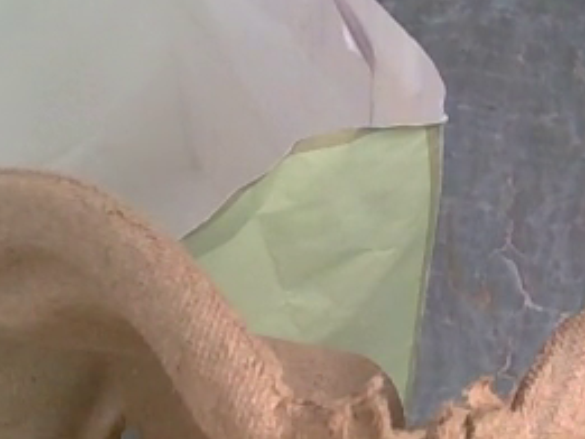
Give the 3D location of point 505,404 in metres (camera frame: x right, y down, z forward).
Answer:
(0.017, 0.015, 0.070)

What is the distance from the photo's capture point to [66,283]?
0.09 meters

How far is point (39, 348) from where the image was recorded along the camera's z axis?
123 millimetres

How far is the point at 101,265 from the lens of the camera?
81 millimetres

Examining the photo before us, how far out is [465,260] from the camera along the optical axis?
512 millimetres

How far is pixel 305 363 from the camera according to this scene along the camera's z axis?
3.05 inches

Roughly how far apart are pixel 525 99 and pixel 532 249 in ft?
0.38

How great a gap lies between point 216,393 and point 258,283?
0.18 m

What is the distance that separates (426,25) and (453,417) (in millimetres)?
568

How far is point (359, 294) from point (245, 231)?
0.05 meters

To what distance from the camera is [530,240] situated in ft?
1.70

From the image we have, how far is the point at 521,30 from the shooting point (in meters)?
0.61

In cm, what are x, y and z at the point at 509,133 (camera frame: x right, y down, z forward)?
(14.0, -5.5, 56.1)

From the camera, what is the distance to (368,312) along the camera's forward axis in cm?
28.1

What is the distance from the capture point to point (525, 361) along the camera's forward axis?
476mm

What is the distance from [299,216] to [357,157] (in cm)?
2.3

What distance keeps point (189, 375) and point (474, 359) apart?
424 mm

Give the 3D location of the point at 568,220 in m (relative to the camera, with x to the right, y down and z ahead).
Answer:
(0.168, 0.000, 0.524)
